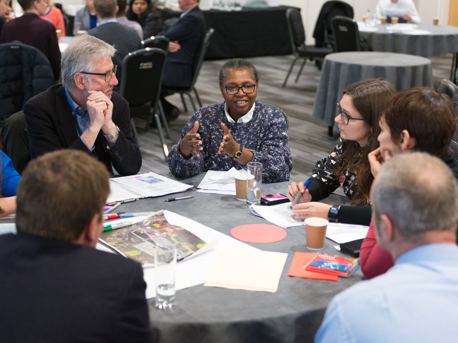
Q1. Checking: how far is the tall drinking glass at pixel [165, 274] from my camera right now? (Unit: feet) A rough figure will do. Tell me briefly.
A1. I'd estimate 7 feet.

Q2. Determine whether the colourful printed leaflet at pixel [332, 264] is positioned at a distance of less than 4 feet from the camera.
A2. No

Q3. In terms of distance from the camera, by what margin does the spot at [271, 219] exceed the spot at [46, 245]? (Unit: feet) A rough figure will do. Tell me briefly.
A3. About 3 feet.

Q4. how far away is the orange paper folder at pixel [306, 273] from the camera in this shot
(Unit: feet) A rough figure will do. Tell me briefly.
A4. The orange paper folder at pixel [306, 273] sits about 7 feet away.

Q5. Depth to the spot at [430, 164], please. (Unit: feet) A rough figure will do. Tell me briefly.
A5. Around 6 feet.

